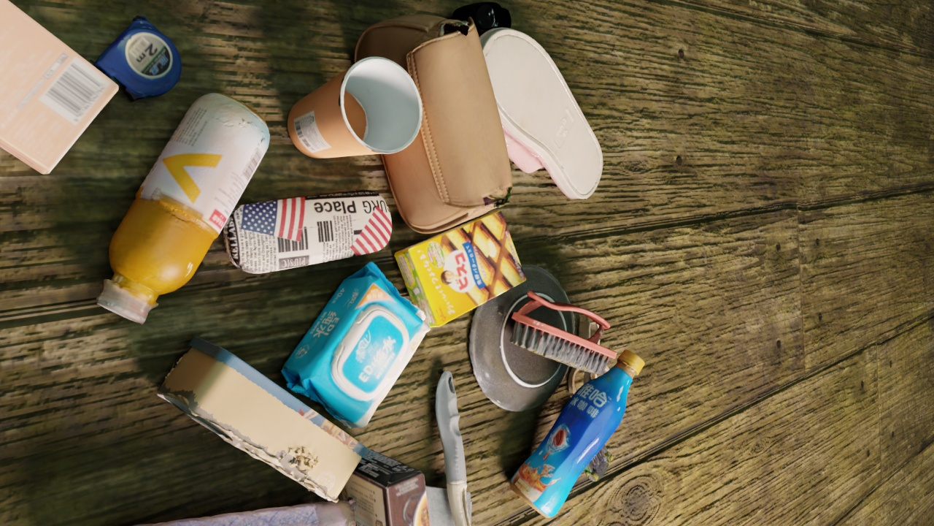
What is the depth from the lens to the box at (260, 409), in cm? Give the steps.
Edges: (175, 363), (349, 479)
Actual size across the view ≈ 17.5 cm
Size in pixels = √((349 − 175)² + (479 − 363)²) = 209 px
Focal length ≈ 670 px
Depth = focal length × actual size ÷ size in pixels = 670 × 17.5 ÷ 209 = 56.1 cm
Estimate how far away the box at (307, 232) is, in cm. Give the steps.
Edges: (225, 242), (391, 220)
Actual size across the view ≈ 15.6 cm
Size in pixels = √((391 − 225)² + (242 − 220)²) = 167 px
Depth = focal length × actual size ÷ size in pixels = 670 × 15.6 ÷ 167 = 62.6 cm
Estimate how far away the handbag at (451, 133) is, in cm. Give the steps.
Edges: (400, 16), (458, 225)
Actual size across the view ≈ 20.8 cm
Size in pixels = √((458 − 400)² + (225 − 16)²) = 217 px
Depth = focal length × actual size ÷ size in pixels = 670 × 20.8 ÷ 217 = 64.2 cm
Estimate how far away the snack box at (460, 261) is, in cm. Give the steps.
Edges: (408, 294), (516, 249)
Actual size across the view ≈ 12.6 cm
Size in pixels = √((516 − 408)² + (294 − 249)²) = 117 px
Depth = focal length × actual size ÷ size in pixels = 670 × 12.6 ÷ 117 = 72.2 cm
